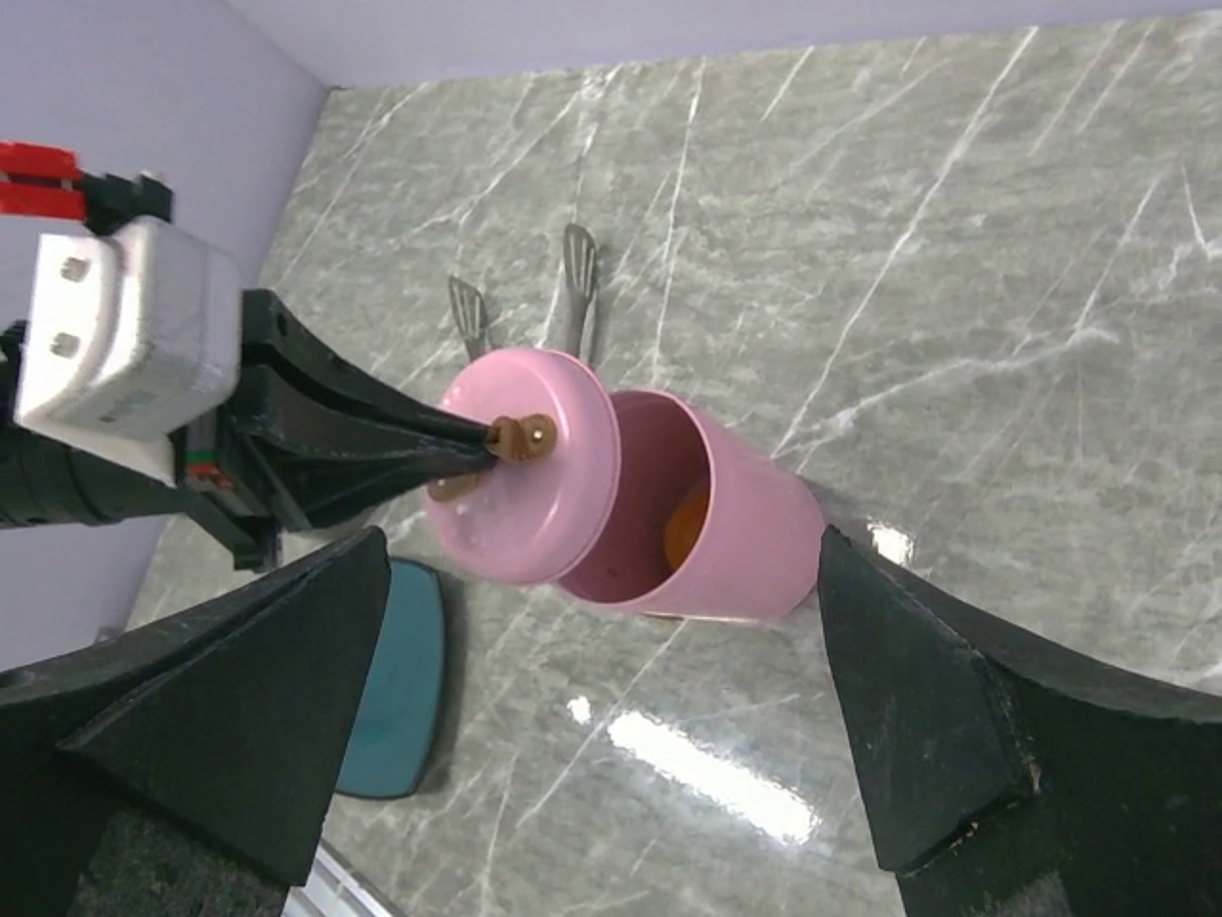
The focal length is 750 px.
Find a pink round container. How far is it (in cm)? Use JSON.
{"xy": [575, 520], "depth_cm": 31.3}
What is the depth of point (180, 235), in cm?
17.6
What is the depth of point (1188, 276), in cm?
39.0
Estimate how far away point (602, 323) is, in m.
0.591
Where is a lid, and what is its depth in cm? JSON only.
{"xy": [520, 530], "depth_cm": 32.0}
